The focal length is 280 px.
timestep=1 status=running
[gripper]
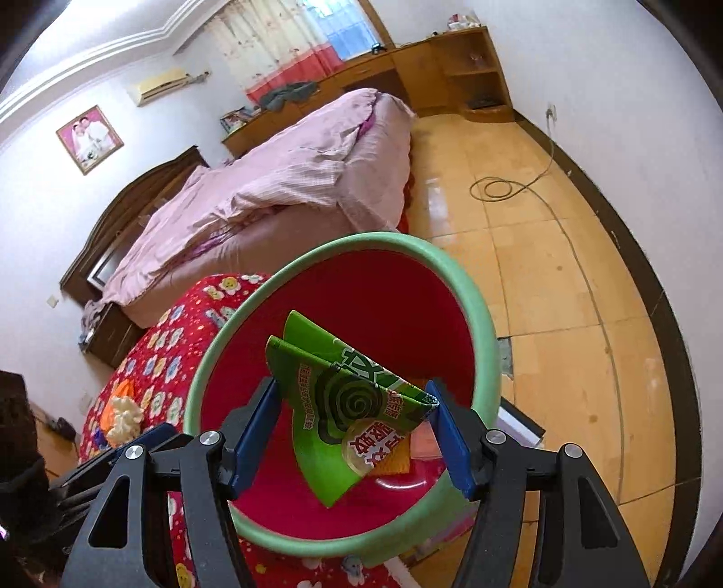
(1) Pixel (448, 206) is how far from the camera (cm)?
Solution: The camera sees pixel (448, 206) at a depth of 119 centimeters.
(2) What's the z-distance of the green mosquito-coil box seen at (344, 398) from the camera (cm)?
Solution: The photo places the green mosquito-coil box seen at (344, 398) at a depth of 10 centimeters.
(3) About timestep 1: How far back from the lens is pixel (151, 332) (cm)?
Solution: The distance between the lens and pixel (151, 332) is 42 centimeters.
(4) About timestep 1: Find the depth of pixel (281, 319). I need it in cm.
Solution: Looking through the camera, pixel (281, 319) is about 28 centimeters away.
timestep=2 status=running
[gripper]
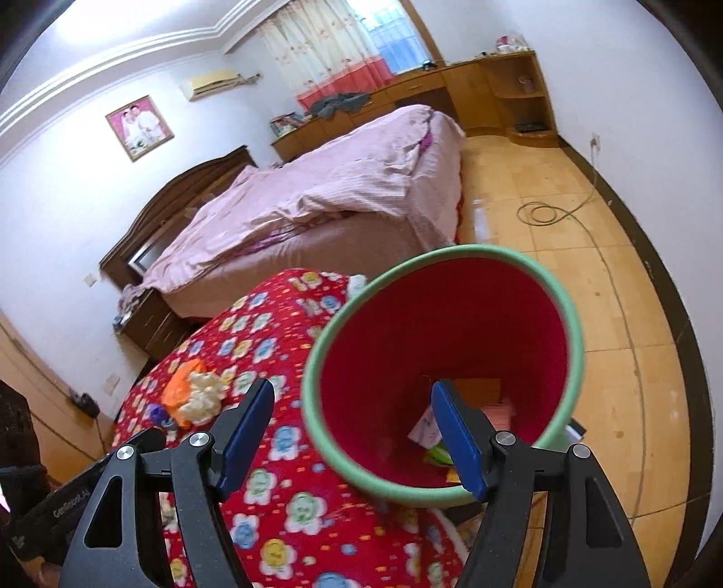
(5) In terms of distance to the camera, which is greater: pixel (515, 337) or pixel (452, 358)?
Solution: Checking pixel (515, 337) against pixel (452, 358), the farther from the camera turns out to be pixel (452, 358).
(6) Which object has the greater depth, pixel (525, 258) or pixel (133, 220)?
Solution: For pixel (525, 258) versus pixel (133, 220), the deeper object is pixel (133, 220).
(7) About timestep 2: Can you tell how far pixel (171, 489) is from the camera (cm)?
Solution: Seen from the camera, pixel (171, 489) lies at a depth of 6 centimeters.
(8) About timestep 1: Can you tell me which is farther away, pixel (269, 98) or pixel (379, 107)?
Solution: Comparing how far pixel (269, 98) and pixel (379, 107) are from the camera, the farther is pixel (269, 98).
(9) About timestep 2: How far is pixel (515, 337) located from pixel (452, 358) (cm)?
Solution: A string stretched from pixel (515, 337) to pixel (452, 358) would measure 11 centimeters.
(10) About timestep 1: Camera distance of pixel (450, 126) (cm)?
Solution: Pixel (450, 126) is at a depth of 183 centimeters.
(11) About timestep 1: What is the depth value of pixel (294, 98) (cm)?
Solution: Pixel (294, 98) has a depth from the camera of 232 centimeters.
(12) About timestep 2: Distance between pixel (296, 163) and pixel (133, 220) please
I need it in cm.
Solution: The direct distance between pixel (296, 163) and pixel (133, 220) works out to 149 centimeters.
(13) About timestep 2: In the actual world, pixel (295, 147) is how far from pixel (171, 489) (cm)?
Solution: The vector from pixel (295, 147) to pixel (171, 489) has a length of 373 centimeters.
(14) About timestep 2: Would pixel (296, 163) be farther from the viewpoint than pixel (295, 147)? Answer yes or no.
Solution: no
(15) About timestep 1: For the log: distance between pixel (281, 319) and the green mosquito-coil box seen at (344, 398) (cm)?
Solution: Pixel (281, 319) and the green mosquito-coil box seen at (344, 398) sit about 19 centimeters from each other.
